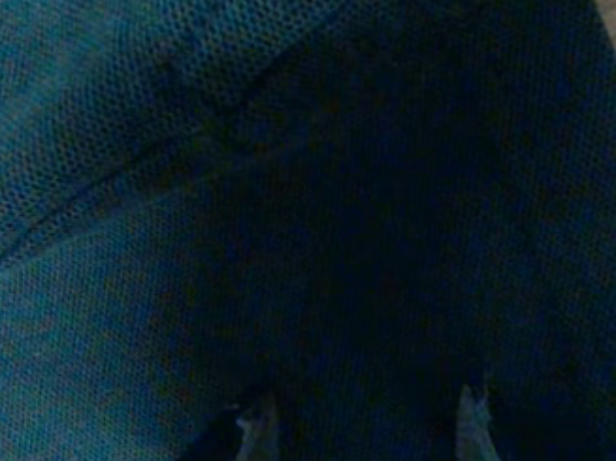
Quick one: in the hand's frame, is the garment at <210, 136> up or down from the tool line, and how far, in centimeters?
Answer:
4.2 centimeters up
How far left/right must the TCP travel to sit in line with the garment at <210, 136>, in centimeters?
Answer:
2.5 centimeters left
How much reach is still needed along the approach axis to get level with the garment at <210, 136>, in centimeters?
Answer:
1.8 centimeters
